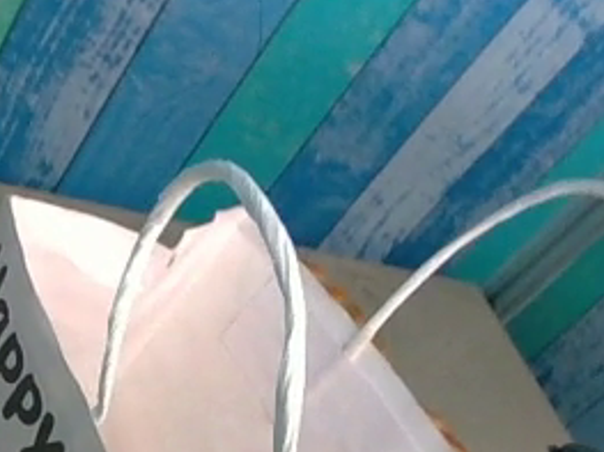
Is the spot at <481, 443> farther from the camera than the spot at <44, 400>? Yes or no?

yes

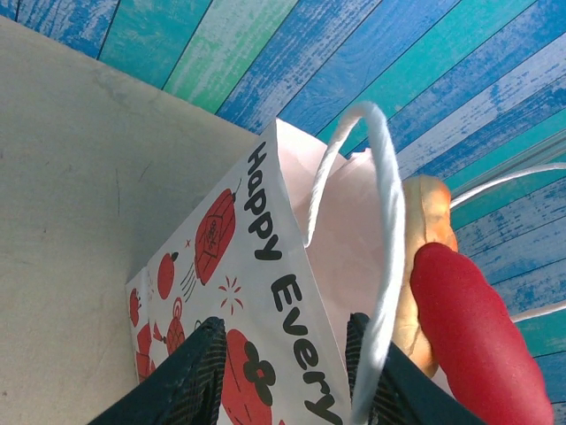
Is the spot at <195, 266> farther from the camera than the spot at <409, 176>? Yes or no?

no

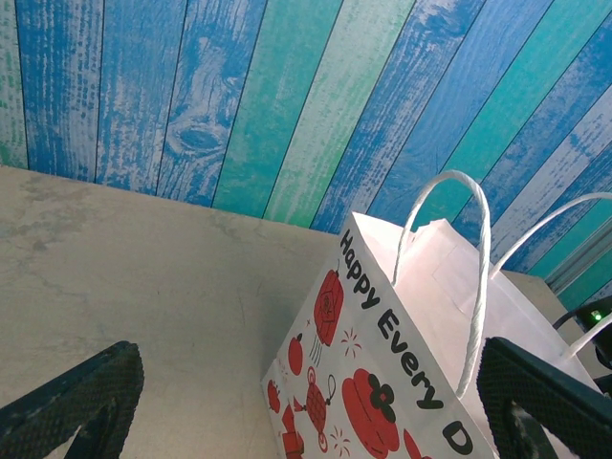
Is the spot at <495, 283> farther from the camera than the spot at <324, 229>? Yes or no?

no

